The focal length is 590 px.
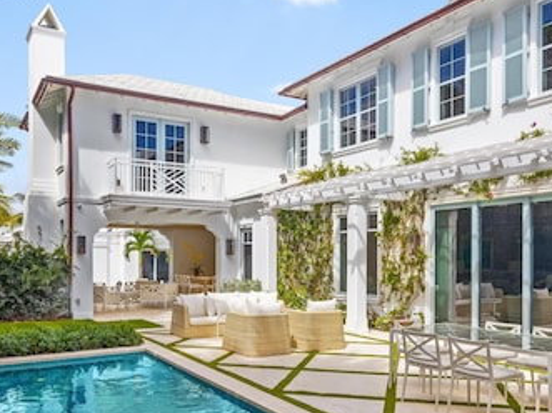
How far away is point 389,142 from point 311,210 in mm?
3610

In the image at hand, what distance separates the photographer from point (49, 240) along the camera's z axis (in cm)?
1843

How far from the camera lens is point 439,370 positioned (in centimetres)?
730

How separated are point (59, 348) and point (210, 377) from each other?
12.7ft

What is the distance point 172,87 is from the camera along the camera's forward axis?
21.7 meters

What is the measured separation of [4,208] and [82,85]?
20572 millimetres

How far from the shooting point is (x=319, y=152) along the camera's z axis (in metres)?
17.0

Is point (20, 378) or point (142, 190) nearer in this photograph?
point (20, 378)

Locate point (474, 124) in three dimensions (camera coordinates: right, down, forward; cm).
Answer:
(423, -176, 1226)

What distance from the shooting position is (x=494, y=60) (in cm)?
1178

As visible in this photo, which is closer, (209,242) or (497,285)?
(497,285)

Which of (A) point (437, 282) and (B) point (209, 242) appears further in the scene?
(B) point (209, 242)

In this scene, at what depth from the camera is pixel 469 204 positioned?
12.4 m

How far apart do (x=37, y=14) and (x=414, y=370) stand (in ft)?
54.8

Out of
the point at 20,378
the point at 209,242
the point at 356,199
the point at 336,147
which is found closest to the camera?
the point at 20,378

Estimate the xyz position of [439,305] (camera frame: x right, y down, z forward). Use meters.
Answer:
(3.69, 2.22, 13.15)

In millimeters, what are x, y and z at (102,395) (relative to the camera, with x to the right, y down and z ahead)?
(-2531, 2766, 8766)

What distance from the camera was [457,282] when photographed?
12711mm

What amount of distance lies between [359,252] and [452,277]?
228cm

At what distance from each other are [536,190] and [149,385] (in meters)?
7.66

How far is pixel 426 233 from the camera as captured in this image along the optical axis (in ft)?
44.2

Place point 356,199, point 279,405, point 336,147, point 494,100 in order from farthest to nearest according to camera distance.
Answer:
point 336,147 → point 356,199 → point 494,100 → point 279,405

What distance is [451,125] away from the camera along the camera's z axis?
12.8m
